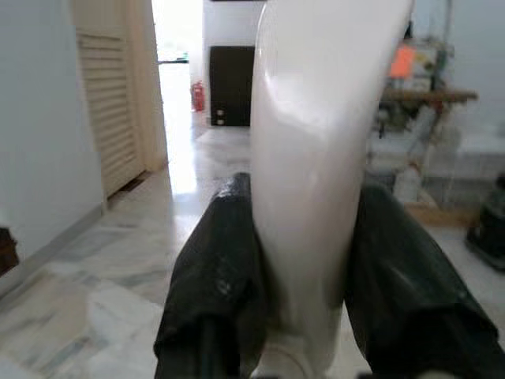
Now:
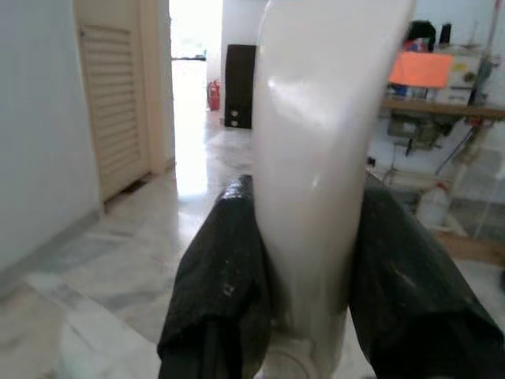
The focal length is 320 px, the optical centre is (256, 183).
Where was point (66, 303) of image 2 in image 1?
[87, 284]
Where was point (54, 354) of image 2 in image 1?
[83, 324]
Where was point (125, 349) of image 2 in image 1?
[145, 316]
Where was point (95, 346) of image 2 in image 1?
[118, 316]
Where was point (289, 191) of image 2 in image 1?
moved
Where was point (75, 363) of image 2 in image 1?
[103, 330]
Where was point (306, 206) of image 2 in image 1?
moved
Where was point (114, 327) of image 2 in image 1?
[132, 300]
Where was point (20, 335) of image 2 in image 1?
[51, 312]
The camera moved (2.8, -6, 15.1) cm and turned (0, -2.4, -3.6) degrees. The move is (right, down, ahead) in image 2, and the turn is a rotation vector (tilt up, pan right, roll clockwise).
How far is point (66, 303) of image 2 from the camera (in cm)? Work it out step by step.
Match in image 1: (87, 284)
Lens distortion: small
With the camera's turn undone = (87, 284) rotated by (0, 2.4, 3.6) degrees = (98, 272)
Disparity in x = 98 - 66 = 32 px
Pixels from centre = 98 - 256 = -158 px
Depth = (focal length * move right - pixels from centre * move ahead) / disparity = (320 * 2.8 - (-158) * 15.1) / 32 = (896 - (-2385.8)) / 32 = 3281.8 / 32 = 102.6 cm
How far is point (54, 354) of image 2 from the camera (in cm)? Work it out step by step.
Match in image 1: (83, 324)
Lens distortion: small
With the camera's turn undone = (83, 324) rotated by (0, 2.4, 3.6) degrees = (92, 310)
Disparity in y = 310 - 354 = -44 px
Pixels from centre = 310 - 183 = 127 px
Depth = (focal length * move down - pixels from centre * move ahead) / disparity = (320 * (-6) - 127 * 15.1) / (-44) = (-1920 - 1917.7) / (-44) = -3837.7 / (-44) = 87.2 cm
